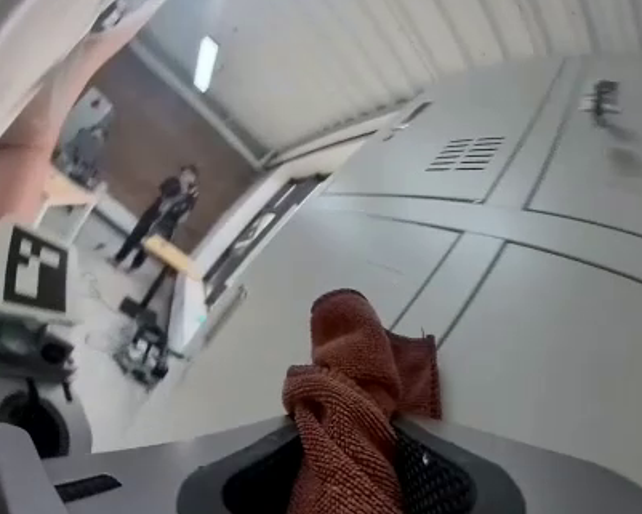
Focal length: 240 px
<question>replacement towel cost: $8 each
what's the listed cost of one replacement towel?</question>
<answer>$8</answer>
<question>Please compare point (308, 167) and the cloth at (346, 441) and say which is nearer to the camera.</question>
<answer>cloth at (346, 441)</answer>
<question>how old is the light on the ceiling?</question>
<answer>Can't tell the light's age from a photo.</answer>
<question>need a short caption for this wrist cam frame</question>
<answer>Gripper holding a reddish-brown cloth by grey cabinets</answer>
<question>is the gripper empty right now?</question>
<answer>No, it's holding something</answer>
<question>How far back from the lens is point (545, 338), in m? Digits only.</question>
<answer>0.073</answer>
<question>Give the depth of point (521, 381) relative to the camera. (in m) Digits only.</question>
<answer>0.068</answer>
